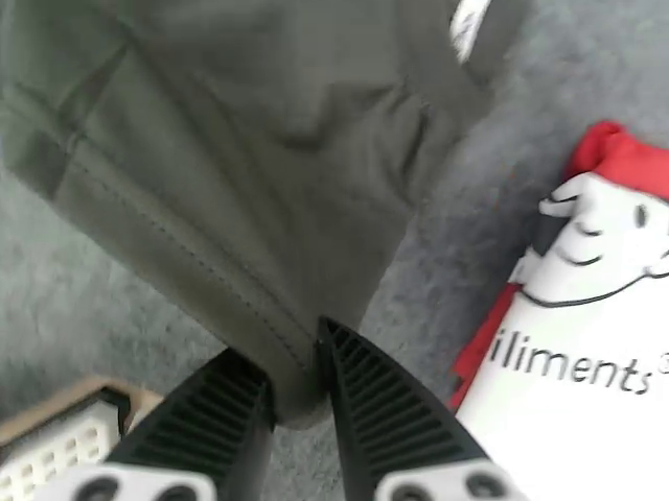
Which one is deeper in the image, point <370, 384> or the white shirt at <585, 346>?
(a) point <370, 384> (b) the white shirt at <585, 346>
(b) the white shirt at <585, 346>
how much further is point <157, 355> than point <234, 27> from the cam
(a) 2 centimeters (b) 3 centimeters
(b) 3 centimeters
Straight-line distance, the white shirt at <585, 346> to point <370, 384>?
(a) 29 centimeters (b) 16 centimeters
(b) 16 centimeters
